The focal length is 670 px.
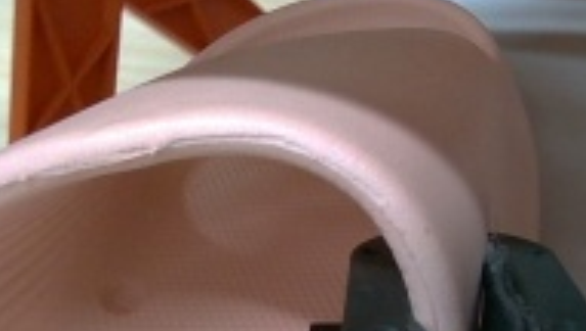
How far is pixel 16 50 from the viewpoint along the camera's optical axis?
0.197 meters

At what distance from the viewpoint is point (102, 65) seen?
21.4 cm

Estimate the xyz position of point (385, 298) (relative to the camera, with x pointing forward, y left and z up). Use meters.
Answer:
(0.080, -0.011, -0.016)

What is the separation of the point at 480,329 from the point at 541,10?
210 mm

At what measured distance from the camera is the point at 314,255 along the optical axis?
0.438ft

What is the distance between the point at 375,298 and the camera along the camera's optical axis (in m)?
0.080

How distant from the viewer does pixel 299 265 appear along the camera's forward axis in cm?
13.2

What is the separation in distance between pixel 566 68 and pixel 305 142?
175 millimetres

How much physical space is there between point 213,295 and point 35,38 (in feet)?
0.339

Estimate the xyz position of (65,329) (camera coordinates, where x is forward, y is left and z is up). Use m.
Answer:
(0.125, 0.041, -0.030)

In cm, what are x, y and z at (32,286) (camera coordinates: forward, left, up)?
(11.9, 4.4, -2.1)

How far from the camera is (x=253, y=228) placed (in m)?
0.142

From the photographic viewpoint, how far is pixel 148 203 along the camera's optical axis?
0.148m

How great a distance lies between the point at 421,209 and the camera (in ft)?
0.266

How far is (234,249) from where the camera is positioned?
13.8 cm
